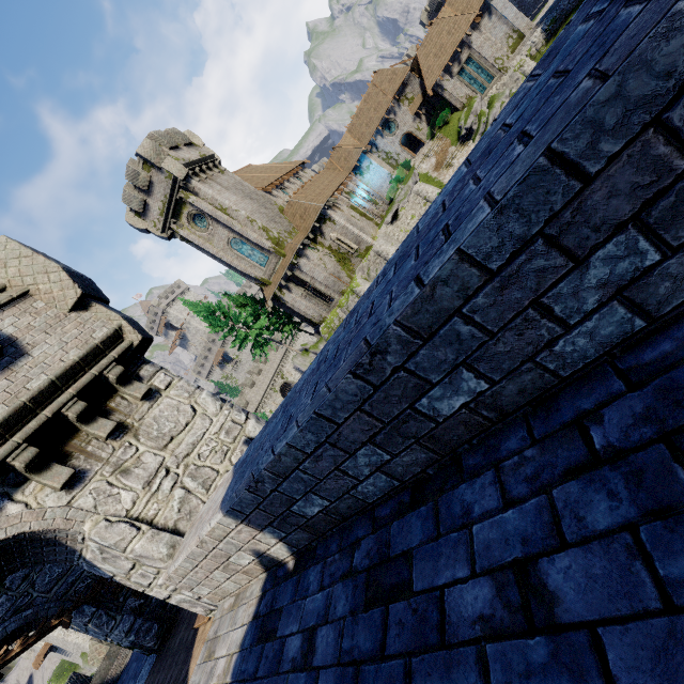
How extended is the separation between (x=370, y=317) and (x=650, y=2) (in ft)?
5.26

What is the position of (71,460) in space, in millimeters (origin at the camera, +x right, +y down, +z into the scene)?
(-4636, 2021, 5852)

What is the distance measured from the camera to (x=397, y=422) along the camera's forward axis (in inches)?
89.4

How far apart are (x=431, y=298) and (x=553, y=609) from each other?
1.39 metres

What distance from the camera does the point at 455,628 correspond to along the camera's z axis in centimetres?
171

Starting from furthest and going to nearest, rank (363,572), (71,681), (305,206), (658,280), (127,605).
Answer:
(305,206) → (71,681) → (127,605) → (363,572) → (658,280)

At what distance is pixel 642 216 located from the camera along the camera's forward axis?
1.33 m

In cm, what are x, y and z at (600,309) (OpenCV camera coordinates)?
(119, -15, 157)

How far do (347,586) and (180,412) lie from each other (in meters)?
5.88

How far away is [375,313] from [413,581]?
5.51 ft

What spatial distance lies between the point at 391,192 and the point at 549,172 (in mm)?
44690

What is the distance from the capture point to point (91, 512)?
5523 mm

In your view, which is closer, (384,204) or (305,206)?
(305,206)

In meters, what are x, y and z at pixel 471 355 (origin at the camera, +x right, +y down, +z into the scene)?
(0.70, 0.07, 1.85)

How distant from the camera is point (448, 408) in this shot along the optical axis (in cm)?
211

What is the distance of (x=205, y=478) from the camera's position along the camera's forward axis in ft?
22.2

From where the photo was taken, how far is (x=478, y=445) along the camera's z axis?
2229 millimetres

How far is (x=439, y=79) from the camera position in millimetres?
35406

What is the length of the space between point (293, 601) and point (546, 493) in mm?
2968

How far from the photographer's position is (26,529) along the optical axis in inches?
196

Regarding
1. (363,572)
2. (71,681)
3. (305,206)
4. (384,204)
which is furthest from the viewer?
(384,204)

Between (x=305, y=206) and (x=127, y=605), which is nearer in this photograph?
(x=127, y=605)

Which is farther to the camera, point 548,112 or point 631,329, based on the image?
point 631,329
